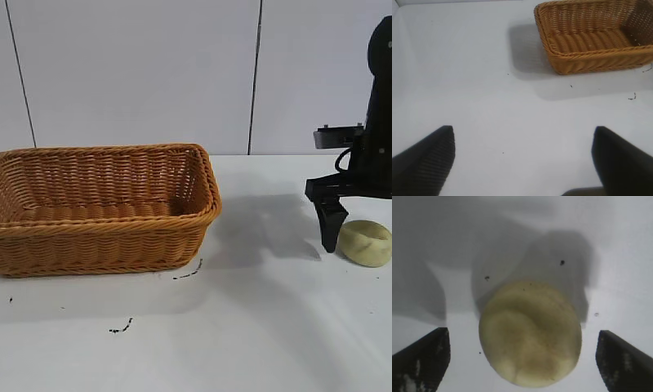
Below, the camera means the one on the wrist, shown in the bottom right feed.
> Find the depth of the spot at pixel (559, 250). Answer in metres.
Approx. 0.113 m.
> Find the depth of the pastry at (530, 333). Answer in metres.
Approx. 0.096 m.
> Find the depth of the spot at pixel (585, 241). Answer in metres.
Approx. 0.112 m.
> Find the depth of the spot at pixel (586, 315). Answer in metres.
Approx. 0.126 m.
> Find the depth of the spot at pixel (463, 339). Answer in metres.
Approx. 0.129 m.
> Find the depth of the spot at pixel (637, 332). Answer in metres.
Approx. 0.131 m.
